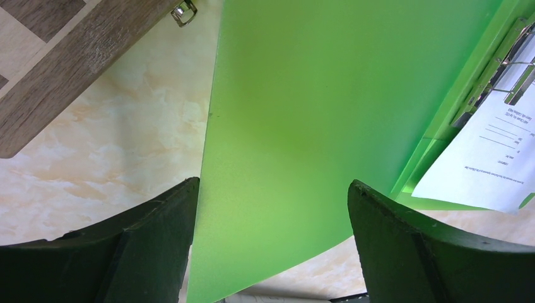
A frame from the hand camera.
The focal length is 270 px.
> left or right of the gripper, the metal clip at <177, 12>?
Left.
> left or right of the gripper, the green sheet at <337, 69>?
Right.
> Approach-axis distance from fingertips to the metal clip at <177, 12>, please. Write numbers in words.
Eight centimetres.
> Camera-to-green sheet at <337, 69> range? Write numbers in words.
Twenty centimetres.
